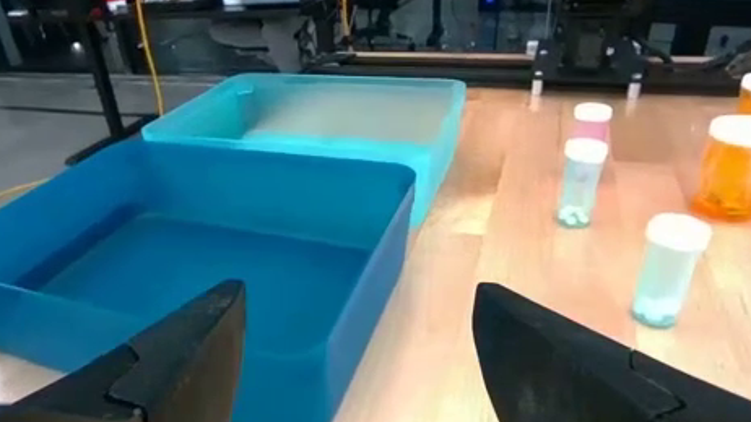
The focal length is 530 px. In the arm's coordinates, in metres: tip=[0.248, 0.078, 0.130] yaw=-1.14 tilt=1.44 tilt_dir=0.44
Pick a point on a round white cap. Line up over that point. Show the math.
Round white cap: pixel (677, 231)
Where the gripper would land: below the image
Error right in the image ~ 0.175 m
Error up in the image ~ 0.151 m
Image right, in the arm's axes = (cos(yaw), sin(yaw)) = (cos(-1.14), sin(-1.14)) = (0.418, -0.909)
Image up, in the arm's axes = (-sin(yaw), cos(yaw)) = (0.909, 0.418)
Move = error right * image right + error up * image up = 0.175 * (0.418, -0.909) + 0.151 * (0.909, 0.418) = (0.210, -0.096) m
New position = tip + move = (0.248, 0.078) + (0.210, -0.096) = (0.458, -0.018) m
Length of the move = sqrt(0.210**2 + (-0.096)**2) = 0.231 m
Already lined up (within 0.02 m)? 0.231 >= 0.02, so no
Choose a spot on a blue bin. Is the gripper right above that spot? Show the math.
Blue bin: pixel (168, 218)
Where the gripper would land: below the image
Error right in the image ~ -0.146 m
Error up in the image ~ 0.312 m
Image right, in the arm's axes = (cos(yaw), sin(yaw)) = (cos(-1.14), sin(-1.14)) = (0.418, -0.909)
Image up, in the arm's axes = (-sin(yaw), cos(yaw)) = (0.909, 0.418)
Move = error right * image right + error up * image up = -0.146 * (0.418, -0.909) + 0.312 * (0.909, 0.418) = (0.223, 0.263) m
New position = tip + move = (0.248, 0.078) + (0.223, 0.263) = (0.471, 0.341) m
Length of the move = sqrt(0.223**2 + 0.263**2) = 0.345 m
Lined up (within 0.02 m)? 0.345 >= 0.02, so no
